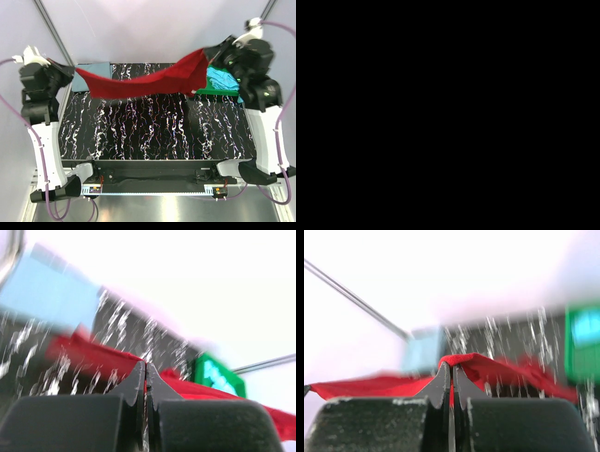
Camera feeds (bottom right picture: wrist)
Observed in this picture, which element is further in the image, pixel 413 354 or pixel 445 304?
pixel 413 354

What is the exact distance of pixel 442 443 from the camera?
0.210 feet

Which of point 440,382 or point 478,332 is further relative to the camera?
point 478,332

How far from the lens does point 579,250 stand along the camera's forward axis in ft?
1.591

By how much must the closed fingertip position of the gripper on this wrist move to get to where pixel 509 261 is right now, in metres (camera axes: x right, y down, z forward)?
(0.175, -0.270, 0.405)

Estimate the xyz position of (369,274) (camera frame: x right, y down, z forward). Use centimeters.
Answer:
(-34.1, -27.4, 72.5)

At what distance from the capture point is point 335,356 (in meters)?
0.793

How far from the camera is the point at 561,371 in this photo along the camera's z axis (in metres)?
0.579

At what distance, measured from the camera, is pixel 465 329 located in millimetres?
913

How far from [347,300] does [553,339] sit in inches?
35.76

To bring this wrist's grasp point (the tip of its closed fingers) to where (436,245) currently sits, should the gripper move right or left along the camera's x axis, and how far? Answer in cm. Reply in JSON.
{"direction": "left", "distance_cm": 5.2}

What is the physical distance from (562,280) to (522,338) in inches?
9.58

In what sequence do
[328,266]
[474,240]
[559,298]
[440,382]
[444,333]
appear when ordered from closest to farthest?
[440,382] → [474,240] → [559,298] → [328,266] → [444,333]

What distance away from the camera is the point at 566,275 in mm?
556

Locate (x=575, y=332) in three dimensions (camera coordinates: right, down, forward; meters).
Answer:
(0.399, -0.033, 0.589)

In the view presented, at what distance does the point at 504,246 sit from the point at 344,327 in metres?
0.755

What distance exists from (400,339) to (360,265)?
49.1cm

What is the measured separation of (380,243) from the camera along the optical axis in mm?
587

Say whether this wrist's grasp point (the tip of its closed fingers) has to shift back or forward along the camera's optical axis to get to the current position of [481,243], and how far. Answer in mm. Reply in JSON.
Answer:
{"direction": "forward", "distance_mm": 371}

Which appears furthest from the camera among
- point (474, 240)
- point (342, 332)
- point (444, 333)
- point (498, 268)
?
point (444, 333)

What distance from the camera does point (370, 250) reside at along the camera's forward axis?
2.039ft

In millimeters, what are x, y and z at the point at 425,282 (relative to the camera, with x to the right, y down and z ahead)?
(-113, -234, 703)

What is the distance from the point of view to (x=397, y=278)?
2.335 ft

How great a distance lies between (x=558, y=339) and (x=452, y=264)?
1.483ft

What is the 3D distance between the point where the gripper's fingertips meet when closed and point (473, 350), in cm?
67.3

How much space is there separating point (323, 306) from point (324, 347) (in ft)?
0.576

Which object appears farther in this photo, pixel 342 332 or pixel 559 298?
pixel 342 332
